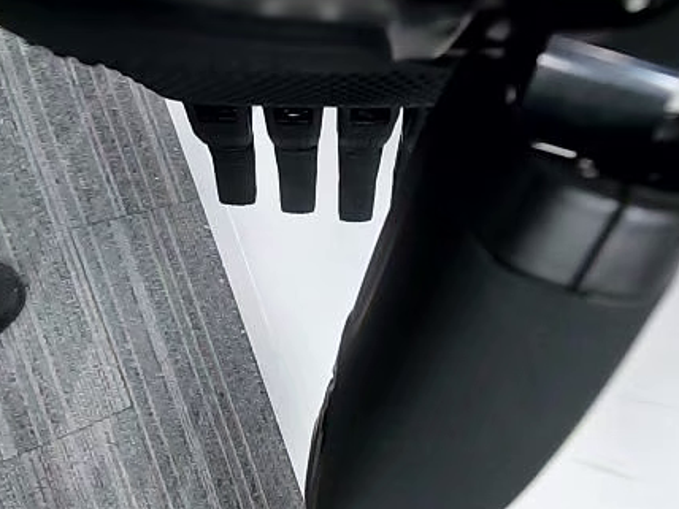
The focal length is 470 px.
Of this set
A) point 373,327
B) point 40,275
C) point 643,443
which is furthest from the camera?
point 40,275

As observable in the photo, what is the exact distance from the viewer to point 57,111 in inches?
21.14

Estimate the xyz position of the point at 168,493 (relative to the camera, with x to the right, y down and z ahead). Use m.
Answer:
(-0.193, 0.271, 0.537)

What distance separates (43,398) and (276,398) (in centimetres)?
25.1

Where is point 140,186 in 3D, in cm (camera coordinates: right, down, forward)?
(-24.0, -8.3, 56.7)

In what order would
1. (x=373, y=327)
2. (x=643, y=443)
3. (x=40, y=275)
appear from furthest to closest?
(x=40, y=275) → (x=643, y=443) → (x=373, y=327)

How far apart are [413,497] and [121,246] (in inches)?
21.97

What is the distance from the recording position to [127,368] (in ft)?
1.760

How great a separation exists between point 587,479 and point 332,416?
0.617 ft

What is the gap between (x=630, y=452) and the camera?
0.178m

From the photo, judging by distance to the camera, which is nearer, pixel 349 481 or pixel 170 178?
pixel 349 481

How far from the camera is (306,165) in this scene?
15.0cm

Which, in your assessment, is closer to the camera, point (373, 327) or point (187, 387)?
point (373, 327)

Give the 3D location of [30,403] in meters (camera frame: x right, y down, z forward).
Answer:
(-0.324, 0.157, 0.495)

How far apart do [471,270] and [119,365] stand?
0.569 m

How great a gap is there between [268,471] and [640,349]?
0.521 metres

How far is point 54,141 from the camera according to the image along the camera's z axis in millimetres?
532

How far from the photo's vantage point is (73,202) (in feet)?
1.753

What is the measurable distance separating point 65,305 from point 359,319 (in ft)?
1.830

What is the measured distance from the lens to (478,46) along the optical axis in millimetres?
51

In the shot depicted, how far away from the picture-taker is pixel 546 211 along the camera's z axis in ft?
0.130

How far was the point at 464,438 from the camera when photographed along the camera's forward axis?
0.054 meters

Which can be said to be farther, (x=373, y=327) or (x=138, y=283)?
(x=138, y=283)
